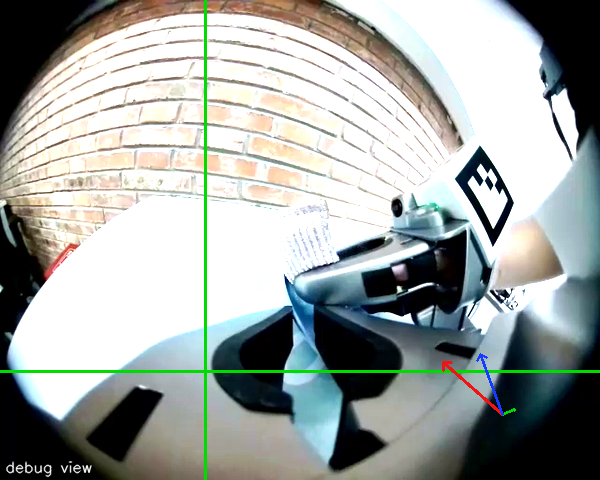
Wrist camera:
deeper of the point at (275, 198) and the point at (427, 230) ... the point at (275, 198)
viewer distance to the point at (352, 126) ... 13 inches
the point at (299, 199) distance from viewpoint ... 16 inches
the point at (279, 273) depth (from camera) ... 7 inches
